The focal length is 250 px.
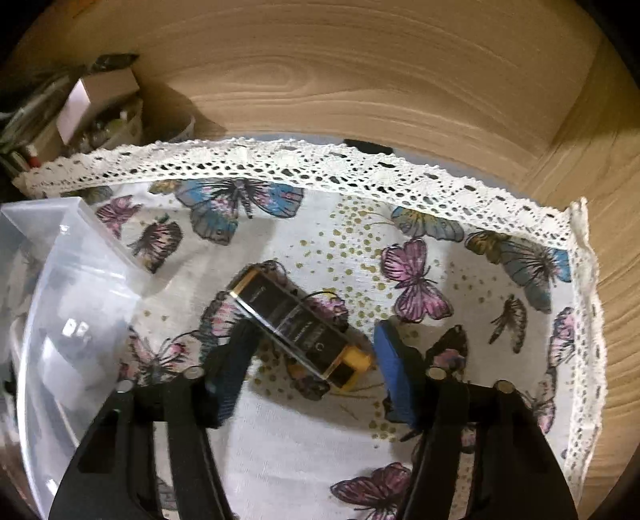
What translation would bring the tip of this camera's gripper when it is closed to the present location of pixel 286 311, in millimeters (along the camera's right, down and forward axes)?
(-14, -14, -12)

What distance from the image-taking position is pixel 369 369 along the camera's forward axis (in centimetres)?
11.3

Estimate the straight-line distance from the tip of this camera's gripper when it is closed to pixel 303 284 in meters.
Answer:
0.027

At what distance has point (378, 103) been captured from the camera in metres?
0.177

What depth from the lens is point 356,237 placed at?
0.144m

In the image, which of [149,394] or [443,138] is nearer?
[149,394]

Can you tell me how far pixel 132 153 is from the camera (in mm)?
135

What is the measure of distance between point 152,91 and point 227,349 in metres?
0.263

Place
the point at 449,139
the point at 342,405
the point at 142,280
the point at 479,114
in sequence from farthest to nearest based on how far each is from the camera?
the point at 449,139, the point at 479,114, the point at 142,280, the point at 342,405

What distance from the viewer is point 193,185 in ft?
0.499

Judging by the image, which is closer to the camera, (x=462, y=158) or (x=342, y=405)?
(x=342, y=405)

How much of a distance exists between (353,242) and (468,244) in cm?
8.3

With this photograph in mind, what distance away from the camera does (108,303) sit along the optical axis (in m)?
0.118

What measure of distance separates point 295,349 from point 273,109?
0.674 ft

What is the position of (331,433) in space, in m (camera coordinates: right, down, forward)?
(0.008, 0.080, 0.098)

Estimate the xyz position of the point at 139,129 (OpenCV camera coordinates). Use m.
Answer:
(-0.168, -0.131, 0.167)

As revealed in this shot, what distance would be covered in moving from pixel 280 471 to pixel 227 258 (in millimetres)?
119

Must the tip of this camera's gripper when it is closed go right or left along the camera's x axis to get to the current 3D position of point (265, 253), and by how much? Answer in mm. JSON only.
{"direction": "left", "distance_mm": 29}

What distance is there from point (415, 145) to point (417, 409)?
0.224m

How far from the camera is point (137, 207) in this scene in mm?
144

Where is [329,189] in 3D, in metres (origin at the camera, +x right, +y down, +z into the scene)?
(0.010, -0.050, 0.158)

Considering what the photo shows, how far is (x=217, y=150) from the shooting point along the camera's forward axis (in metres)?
0.150

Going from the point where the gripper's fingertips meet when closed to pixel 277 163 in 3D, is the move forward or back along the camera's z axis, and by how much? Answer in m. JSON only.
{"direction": "forward", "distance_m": 0.025}

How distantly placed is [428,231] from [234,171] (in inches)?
5.40

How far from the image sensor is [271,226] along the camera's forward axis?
0.147m

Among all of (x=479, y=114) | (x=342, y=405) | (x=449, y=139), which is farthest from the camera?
(x=449, y=139)

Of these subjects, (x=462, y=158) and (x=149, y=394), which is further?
(x=462, y=158)
